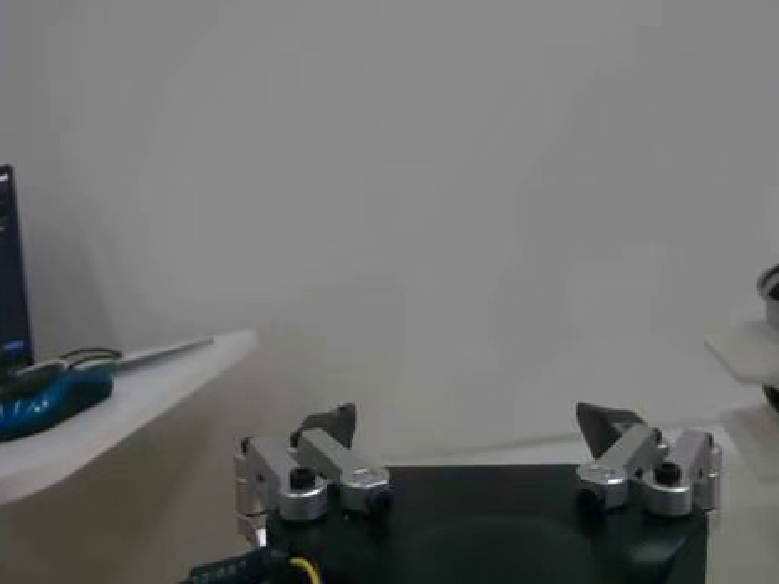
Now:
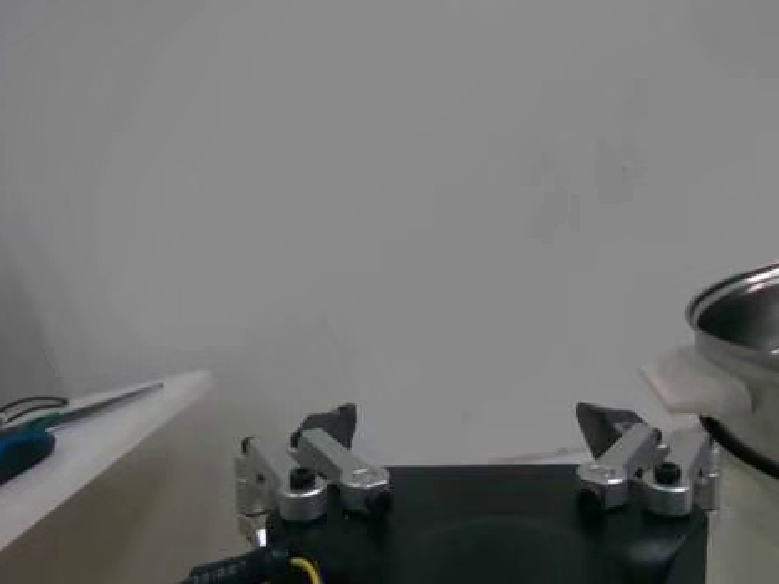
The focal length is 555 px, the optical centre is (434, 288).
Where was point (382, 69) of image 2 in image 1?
[442, 35]
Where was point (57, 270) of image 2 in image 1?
[116, 227]
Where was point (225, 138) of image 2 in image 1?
[281, 101]
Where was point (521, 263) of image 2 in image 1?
[574, 238]
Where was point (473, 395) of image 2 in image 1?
[517, 371]
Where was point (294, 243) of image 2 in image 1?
[345, 209]
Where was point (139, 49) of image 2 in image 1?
[202, 11]
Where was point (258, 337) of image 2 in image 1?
[306, 301]
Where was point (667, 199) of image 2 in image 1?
[732, 178]
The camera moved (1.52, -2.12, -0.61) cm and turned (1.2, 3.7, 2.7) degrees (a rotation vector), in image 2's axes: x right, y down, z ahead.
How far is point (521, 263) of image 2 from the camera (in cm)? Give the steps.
Match in image 1: (574, 238)
Lens distortion: small
Corrected for the turn = (574, 238) rotated by (-1.2, -3.7, -2.7) degrees = (534, 245)
Shift in y = 245 − 263 = -18 px
Pixels from centre = 245 − 288 = -43 px
Depth = (focal length × move down − pixels from centre × move ahead) ÷ shift = (555 × (-2.12) − (-43) × (-0.61)) ÷ (-18) = (-1176.6 − 26.23) ÷ (-18) = -1202.83 ÷ (-18) = 66.8 cm
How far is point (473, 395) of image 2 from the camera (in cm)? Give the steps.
Match in image 1: (517, 371)
Lens distortion: small
Corrected for the turn = (517, 371) rotated by (-1.2, -3.7, -2.7) degrees = (485, 379)
Shift in y = 379 − 395 = -16 px
Pixels from centre = 379 − 288 = 91 px
Depth = (focal length × move down − pixels from centre × move ahead) ÷ shift = (555 × (-2.12) − 91 × (-0.61)) ÷ (-16) = (-1176.6 − (-55.51)) ÷ (-16) = -1121.09 ÷ (-16) = 70.1 cm
